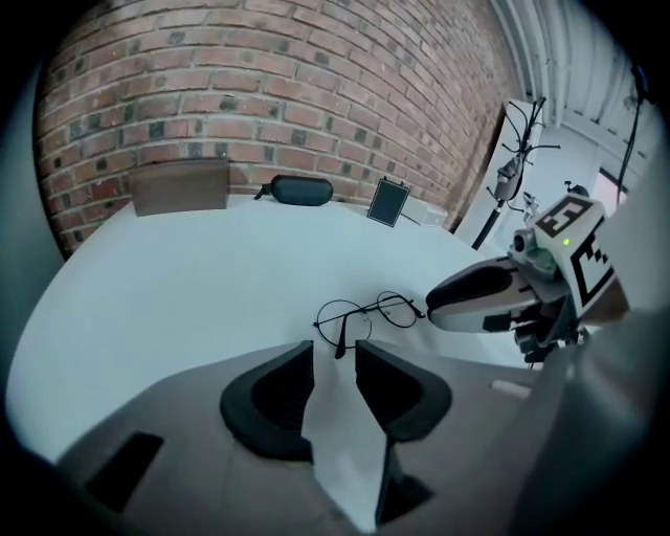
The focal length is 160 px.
pixel (x=425, y=174) range from camera (inches) ... 26
farther object (pixel (x=286, y=171) | pixel (x=188, y=293)) ... pixel (x=286, y=171)
pixel (x=300, y=158) observed depth (inches) ... 15
pixel (x=286, y=171) / pixel (x=300, y=158) distance (inches) ... 2
estimated depth of pixel (x=200, y=286) (inches) ... 5
pixel (x=337, y=397) depth estimate (inches) ... 4
pixel (x=266, y=266) depth value (inches) ... 7
point-to-point distance pixel (x=266, y=266)–pixel (x=200, y=286) (inches) ... 3
